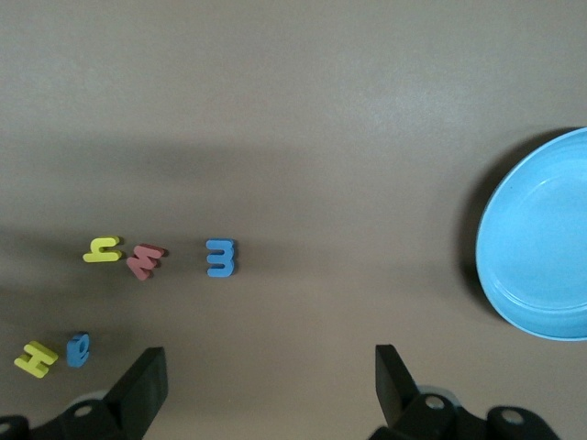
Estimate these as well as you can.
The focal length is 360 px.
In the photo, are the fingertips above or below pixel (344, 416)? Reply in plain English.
In the photo, the fingertips are above pixel (344, 416).
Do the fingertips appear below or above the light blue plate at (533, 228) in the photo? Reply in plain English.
The fingertips appear below the light blue plate at (533, 228) in the photo.
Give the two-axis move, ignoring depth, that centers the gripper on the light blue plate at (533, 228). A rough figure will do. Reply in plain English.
Needs 9 inches to the right and 1 inch up to point at the light blue plate.
